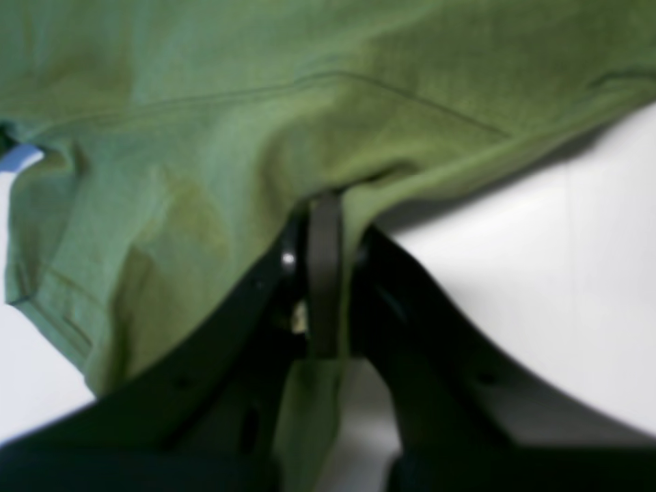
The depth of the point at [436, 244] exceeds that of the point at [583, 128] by 0.9 in.
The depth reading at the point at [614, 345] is 4.3 in.
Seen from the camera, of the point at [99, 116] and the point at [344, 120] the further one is the point at [99, 116].
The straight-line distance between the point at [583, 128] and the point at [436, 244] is 2.1 in.
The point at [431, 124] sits 4.4 in from the camera.
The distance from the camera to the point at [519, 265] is 4.6 in.
